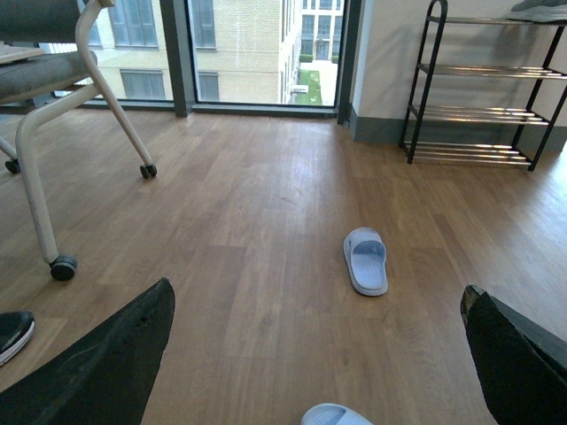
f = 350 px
**Question:** How far are the black shoe @ (13,332) and the surface at (109,296) from each other? [m] Roughly is fine.
**Answer:** Roughly 0.17 m.

**Question:** How far are the surface at (485,209) and the surface at (392,312) from each other? [m] Roughly is fine.
**Answer:** Roughly 0.59 m.

**Question:** How far are the surface at (223,150) and the surface at (163,105) from each other? [m] Roughly is fine.
**Answer:** Roughly 0.73 m.

**Question:** How far are the surface at (63,198) and the surface at (240,53) from each other? [m] Roughly is fine.
**Answer:** Roughly 1.30 m.

**Question:** Out of the black shoe @ (13,332) and the surface at (163,105), which is closer in?
**Answer:** The black shoe @ (13,332).

**Question:** What distance separates the surface at (63,198) from the camera? [m] Roughly is fine.
**Answer:** Roughly 1.11 m.

**Question:** quick q: the surface at (223,150) under 3 m from the cam? Return a boolean.
**Answer:** True

**Question:** how much behind the surface at (392,312) is the surface at (240,53)
[m] Roughly is fine.
**Answer:** Roughly 1.23 m.

